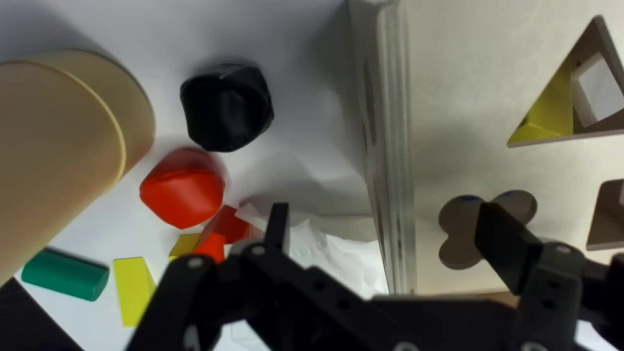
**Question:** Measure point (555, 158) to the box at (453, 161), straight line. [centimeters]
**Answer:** ~3.9 cm

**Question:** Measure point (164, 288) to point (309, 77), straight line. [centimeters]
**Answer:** ~18.2 cm

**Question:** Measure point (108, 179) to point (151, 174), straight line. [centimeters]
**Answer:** ~3.2 cm

